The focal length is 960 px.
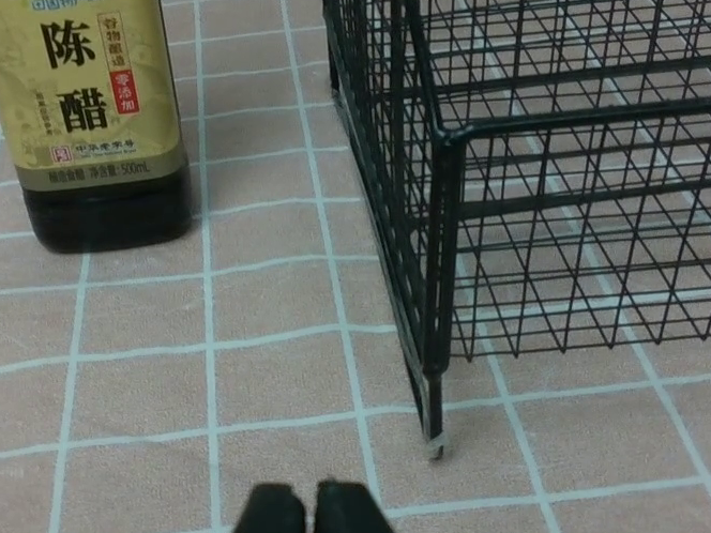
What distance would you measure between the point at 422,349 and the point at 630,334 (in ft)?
0.286

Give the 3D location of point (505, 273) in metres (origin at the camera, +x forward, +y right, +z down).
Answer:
(0.351, 0.054, 0.003)

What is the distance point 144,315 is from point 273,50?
0.212 metres

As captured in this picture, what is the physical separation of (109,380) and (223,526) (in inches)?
2.88

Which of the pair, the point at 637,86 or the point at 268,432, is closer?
the point at 268,432

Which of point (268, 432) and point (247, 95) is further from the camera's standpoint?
point (247, 95)

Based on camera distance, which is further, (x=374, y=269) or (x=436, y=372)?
(x=374, y=269)

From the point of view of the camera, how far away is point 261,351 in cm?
32.5

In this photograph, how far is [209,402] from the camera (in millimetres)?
306

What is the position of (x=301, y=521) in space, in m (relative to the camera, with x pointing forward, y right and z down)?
(0.101, -0.006, 0.027)

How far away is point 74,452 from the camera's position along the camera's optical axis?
0.290 m

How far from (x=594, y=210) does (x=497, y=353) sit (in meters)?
0.091

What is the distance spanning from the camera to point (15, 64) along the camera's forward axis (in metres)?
0.313

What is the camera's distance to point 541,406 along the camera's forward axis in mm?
303

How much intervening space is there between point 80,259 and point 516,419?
0.177m

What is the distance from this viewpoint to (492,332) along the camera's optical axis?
1.078 feet

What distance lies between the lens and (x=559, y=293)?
1.122 ft

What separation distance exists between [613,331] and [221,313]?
0.436ft

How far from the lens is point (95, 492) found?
0.908 feet

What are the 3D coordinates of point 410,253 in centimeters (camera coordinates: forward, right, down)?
(27.6, 1.6, -0.4)

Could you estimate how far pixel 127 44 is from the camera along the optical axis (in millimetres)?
316
